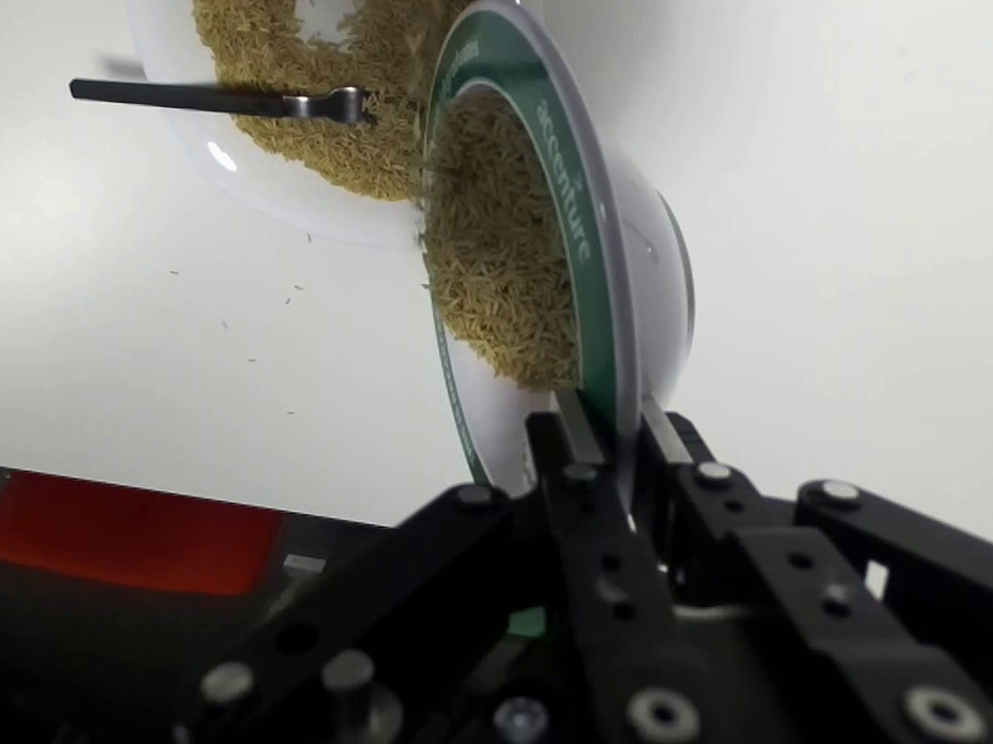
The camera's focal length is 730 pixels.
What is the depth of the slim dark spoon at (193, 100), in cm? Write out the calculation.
Physical size: about 15.8 cm
Edges: (73, 97), (364, 106)
Size in pixels = sqrt((364 - 73)^2 + (106 - 97)^2) = 291 px
Depth = focal length * physical size / size in pixels = 730 * 15.8 / 291 = 39.6 cm
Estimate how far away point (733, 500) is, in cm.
11.7
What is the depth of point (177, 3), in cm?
37.9
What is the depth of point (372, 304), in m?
0.526
